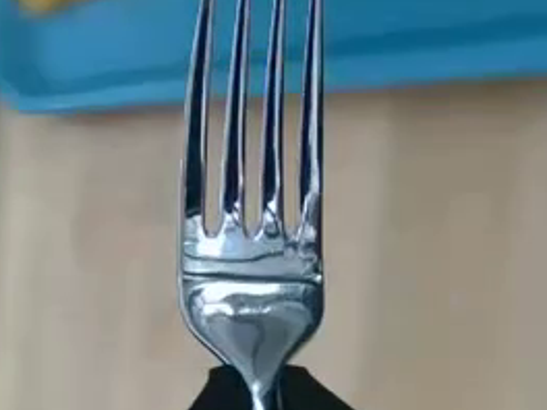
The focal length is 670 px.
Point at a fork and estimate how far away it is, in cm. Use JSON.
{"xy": [251, 268], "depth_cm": 10.7}
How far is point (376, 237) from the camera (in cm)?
24.1
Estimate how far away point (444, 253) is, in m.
0.223
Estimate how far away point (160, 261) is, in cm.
32.5
